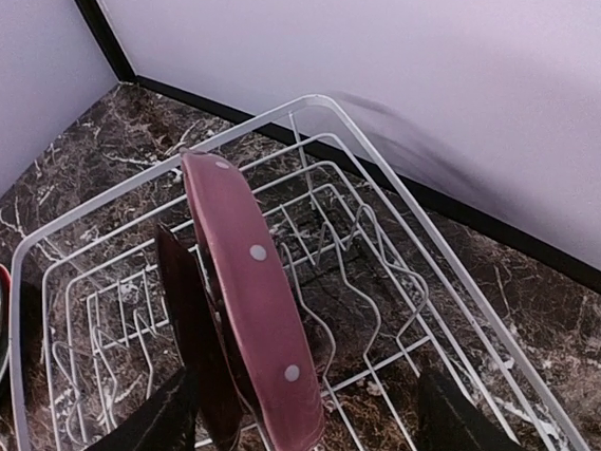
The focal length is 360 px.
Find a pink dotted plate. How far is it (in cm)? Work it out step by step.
Pixel: (257, 303)
Edge pixels: (221, 310), (290, 292)
Span in pixels = √((290 - 221)² + (310 - 292)²) = 71 px
Real span ≈ 2.5 cm
Distance = focal length × real span / span in pixels = 360 × 2.5 / 71 = 12.7 cm
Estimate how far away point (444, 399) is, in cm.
7.3
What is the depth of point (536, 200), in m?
0.277
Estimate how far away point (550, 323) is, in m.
0.248
